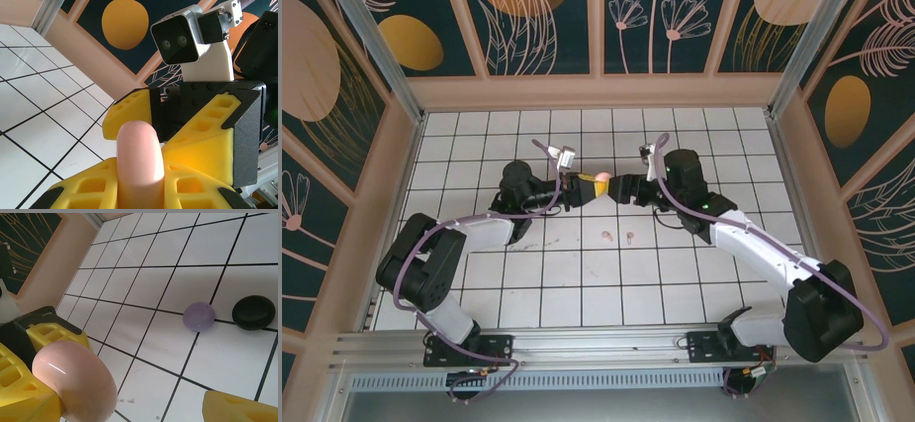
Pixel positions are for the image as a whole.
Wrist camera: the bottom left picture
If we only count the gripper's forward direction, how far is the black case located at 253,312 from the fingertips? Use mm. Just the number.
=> 171
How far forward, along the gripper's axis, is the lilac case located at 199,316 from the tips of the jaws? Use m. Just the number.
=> 0.212
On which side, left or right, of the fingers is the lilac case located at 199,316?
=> right
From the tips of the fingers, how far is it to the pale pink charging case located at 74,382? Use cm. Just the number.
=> 2.8
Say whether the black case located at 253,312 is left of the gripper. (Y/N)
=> N
